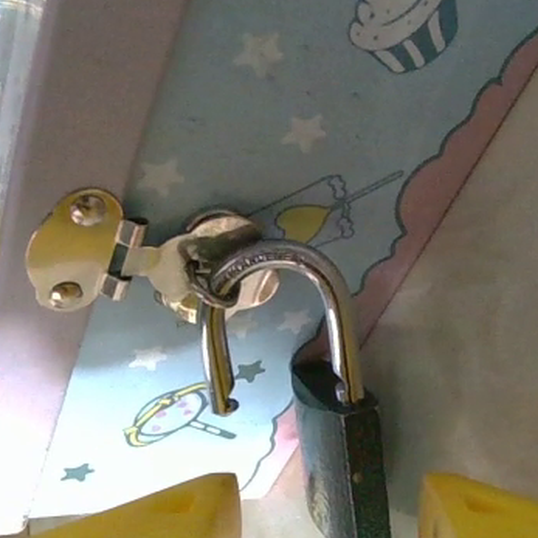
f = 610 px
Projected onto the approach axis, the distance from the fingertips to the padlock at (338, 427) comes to 0.017 m.
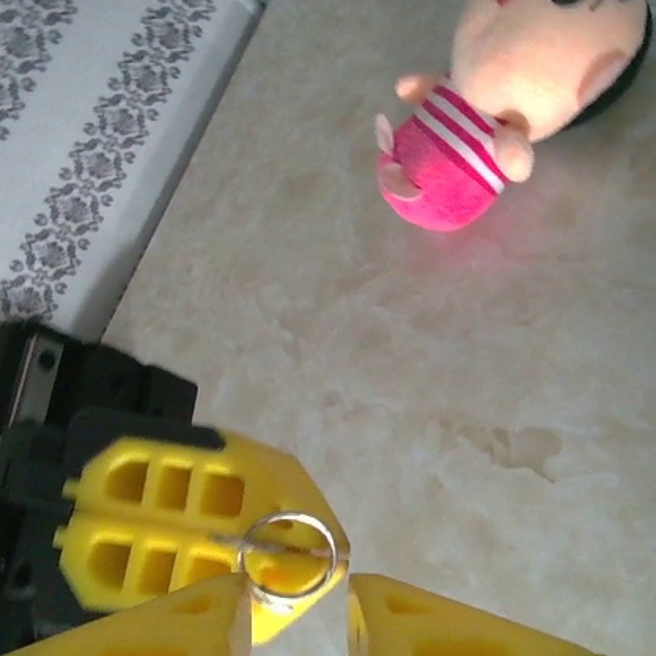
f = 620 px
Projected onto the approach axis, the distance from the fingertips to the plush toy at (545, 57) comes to 0.303 m.
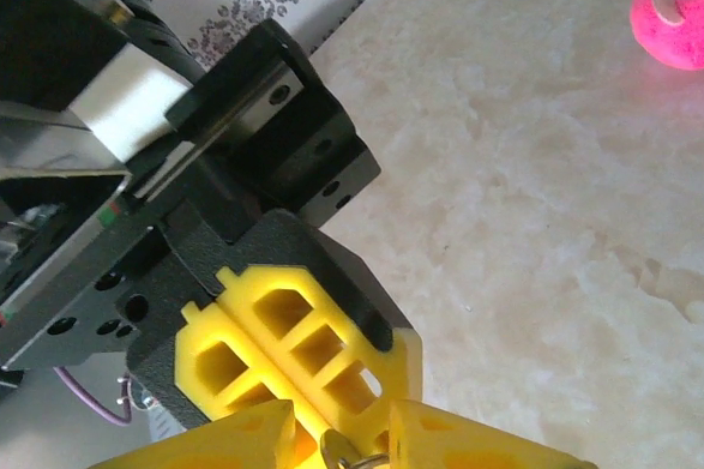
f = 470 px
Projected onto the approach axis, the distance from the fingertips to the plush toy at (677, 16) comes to 0.255 m.
